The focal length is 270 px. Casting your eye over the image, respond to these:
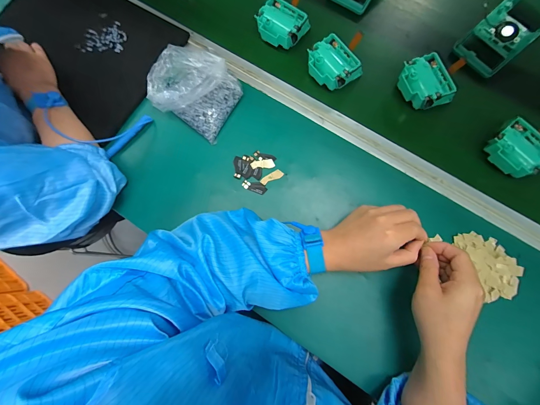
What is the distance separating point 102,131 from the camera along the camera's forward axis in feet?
1.42

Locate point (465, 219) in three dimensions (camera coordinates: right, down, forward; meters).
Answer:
(0.292, 0.026, 0.397)

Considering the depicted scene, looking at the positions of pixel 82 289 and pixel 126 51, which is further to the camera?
pixel 126 51

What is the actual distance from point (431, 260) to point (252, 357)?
0.823ft

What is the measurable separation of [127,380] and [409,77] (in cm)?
50.9

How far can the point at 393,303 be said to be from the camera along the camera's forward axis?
0.38 meters

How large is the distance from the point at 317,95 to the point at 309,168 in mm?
149

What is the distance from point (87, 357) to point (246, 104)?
1.284 feet

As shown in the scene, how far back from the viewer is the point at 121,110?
0.46 m

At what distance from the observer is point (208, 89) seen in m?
0.42

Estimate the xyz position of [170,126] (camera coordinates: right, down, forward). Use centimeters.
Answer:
(-17.3, -13.3, 46.2)

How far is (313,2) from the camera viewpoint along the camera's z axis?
0.51m

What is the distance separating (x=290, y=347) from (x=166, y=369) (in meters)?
0.22

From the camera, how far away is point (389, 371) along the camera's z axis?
0.36 meters

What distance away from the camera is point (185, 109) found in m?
0.43

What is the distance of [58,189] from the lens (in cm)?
32.4

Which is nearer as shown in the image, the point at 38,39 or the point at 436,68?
the point at 436,68

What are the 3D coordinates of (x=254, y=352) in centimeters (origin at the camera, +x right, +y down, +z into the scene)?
(-1.9, 17.7, 31.4)

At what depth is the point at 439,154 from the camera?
43.7 centimetres

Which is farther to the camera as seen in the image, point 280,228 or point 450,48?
point 450,48

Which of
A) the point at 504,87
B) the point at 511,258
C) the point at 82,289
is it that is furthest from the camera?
the point at 504,87

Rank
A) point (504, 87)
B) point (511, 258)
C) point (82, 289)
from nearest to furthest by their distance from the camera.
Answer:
point (82, 289) → point (511, 258) → point (504, 87)

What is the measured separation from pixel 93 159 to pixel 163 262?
0.657 feet
